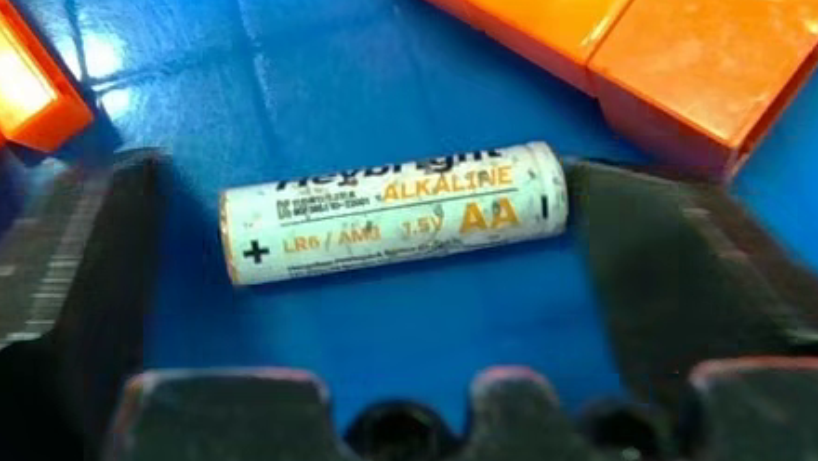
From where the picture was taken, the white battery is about nine centimetres away.
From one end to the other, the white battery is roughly five centimetres.
